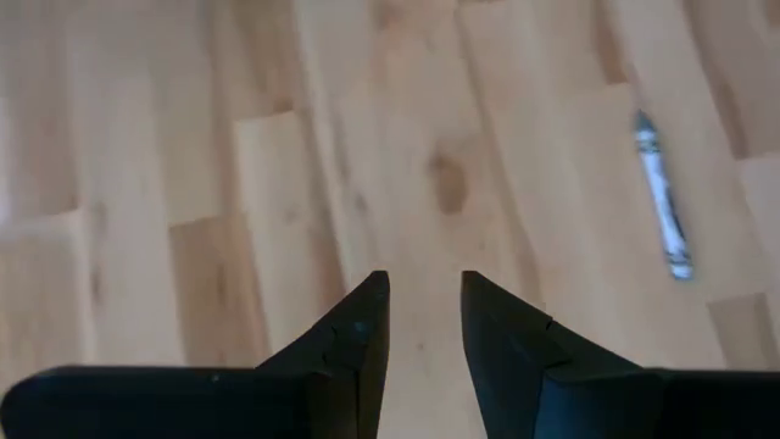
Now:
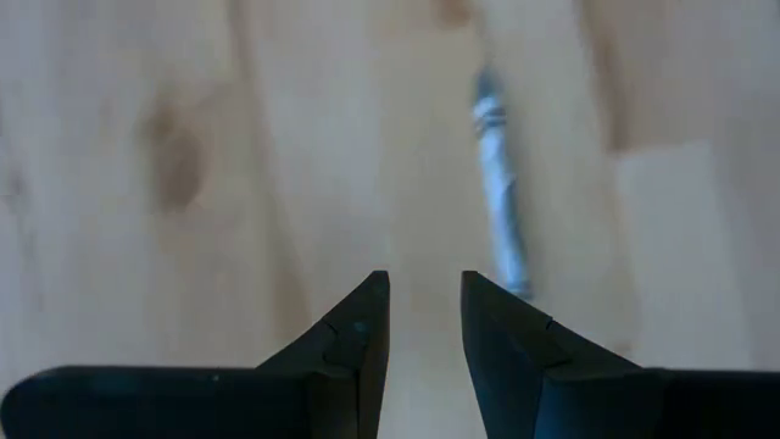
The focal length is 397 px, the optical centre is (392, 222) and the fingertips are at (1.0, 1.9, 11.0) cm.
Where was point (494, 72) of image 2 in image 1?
[645, 112]
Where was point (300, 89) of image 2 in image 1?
[521, 134]
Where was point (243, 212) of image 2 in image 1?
[492, 218]
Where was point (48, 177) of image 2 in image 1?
[377, 197]
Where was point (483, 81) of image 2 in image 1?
[638, 118]
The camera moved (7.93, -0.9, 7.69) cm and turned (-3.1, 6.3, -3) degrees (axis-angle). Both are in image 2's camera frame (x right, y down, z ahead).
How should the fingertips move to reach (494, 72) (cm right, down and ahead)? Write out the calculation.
Same point in image 1: (645, 112)
Lens distortion: small
Without the rotation = (645, 112) rotated by (3.1, -6.3, 3) degrees = (596, 108)
Shift in x = 596 − 494 = 102 px
Pixels from centre = 596 − 392 = 204 px
Depth = (focal length × move right − pixels from centre × move ahead) / shift = (397 × 7.93 − 204 × 7.69) / 102 = (3148.21 − 1568.76) / 102 = 1579.45 / 102 = 15.5 cm
Right of the camera = (x − centre x) × depth / focal length = (494 − 392) × 15.5 / 397 = 4.0 cm
Down from the camera = (y − centre y) × depth / focal length = (72 − 222) × 15.5 / 397 = -5.9 cm
Offset = (right, down, depth) − fingertips = (4.0, -5.9, 15.5) − (1.0, 1.9, 11.0) = (3.0, -7.8, 4.5) cm
Between the fingers? no
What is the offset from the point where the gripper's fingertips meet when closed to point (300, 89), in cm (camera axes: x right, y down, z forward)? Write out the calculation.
Same point in image 1: (521, 134)
Lens distortion: small
Without the rotation = (521, 134) rotated by (3.1, -6.3, 3) degrees = (480, 120)
Shift in x = 480 − 300 = 180 px
Pixels from centre = 480 − 392 = 88 px
Depth = (focal length × move right − pixels from centre × move ahead) / shift = (397 × 7.93 − 88 × 7.69) / 180 = (3148.21 − 676.72) / 180 = 2471.49 / 180 = 13.7 cm
Right of the camera = (x − centre x) × depth / focal length = (300 − 392) × 13.7 / 397 = -3.2 cm
Down from the camera = (y − centre y) × depth / focal length = (89 − 222) × 13.7 / 397 = -4.6 cm
Offset = (right, down, depth) − fingertips = (-3.2, -4.6, 13.7) − (1.0, 1.9, 11.0) = (-4.2, -6.5, 2.7) cm
Between the fingers? no
